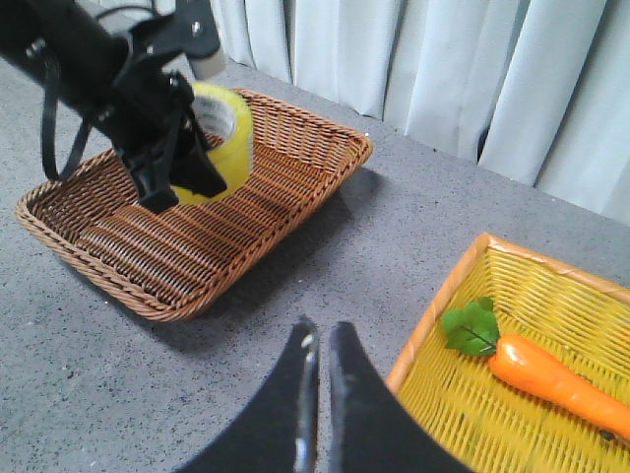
Tell me the distance between pixel (340,278) and pixel (174,147). In millimetres, please.

238 millimeters

Estimate the camera's range to pixel (597,449). In millimetres, please.

378 millimeters

does pixel (340,278) sit further than 300 millimeters away from the lens
Yes or no?

yes

